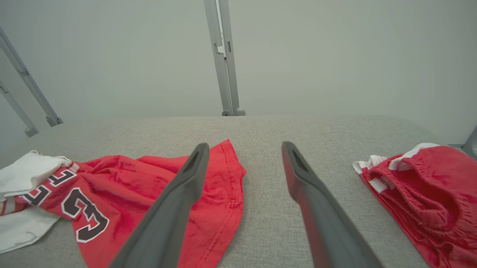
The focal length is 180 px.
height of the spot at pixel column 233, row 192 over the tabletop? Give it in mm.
23
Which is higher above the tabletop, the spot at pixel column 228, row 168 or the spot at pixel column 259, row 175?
spot at pixel column 228, row 168
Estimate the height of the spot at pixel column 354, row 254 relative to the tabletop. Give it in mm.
150
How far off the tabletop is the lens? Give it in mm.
215
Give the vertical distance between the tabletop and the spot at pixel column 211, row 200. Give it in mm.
23
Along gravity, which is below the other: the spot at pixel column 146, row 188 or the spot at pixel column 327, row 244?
spot at pixel column 146, row 188
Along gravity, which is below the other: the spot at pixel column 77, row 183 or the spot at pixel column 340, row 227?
spot at pixel column 77, row 183
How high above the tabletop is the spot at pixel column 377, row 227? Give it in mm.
0
